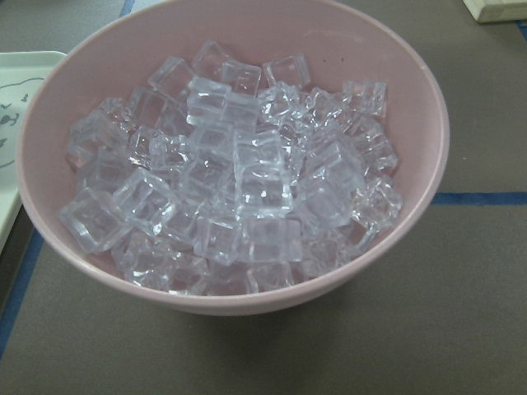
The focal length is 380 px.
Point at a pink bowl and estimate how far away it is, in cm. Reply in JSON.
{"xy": [347, 45], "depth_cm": 23.2}
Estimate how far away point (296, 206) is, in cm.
19.3
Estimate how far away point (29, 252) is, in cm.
25.2
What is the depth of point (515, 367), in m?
0.20
